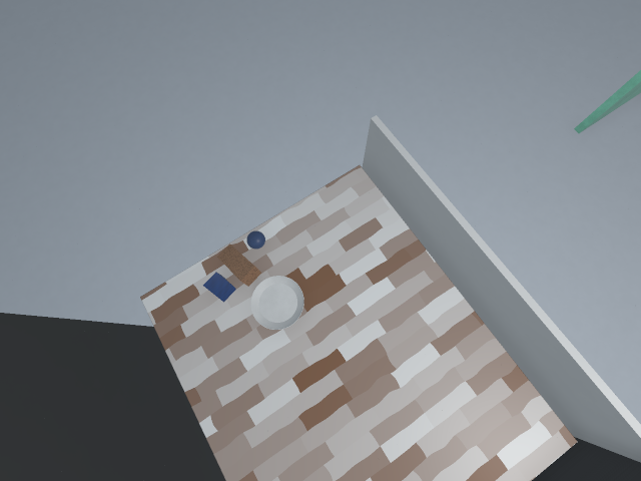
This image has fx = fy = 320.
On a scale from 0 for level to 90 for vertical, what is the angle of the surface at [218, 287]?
Around 39°
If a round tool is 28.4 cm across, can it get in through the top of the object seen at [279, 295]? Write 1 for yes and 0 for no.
0
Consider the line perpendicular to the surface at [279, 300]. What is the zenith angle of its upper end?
Around 0°
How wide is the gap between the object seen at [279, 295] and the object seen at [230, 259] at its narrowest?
Around 2.4 cm
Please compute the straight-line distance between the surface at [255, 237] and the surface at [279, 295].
Around 19.2 cm
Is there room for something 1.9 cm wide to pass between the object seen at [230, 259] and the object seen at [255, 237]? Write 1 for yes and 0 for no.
1
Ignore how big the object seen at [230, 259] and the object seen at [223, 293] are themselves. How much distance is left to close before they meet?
Around 3.0 cm
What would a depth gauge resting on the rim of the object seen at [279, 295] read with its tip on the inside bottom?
Around 1.7 cm
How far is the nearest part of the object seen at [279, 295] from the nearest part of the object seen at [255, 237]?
Around 9.9 cm
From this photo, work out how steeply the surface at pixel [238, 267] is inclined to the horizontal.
Around 33°
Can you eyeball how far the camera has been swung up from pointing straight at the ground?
Around 18°
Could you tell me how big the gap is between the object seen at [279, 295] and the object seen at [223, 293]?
Around 6.4 cm
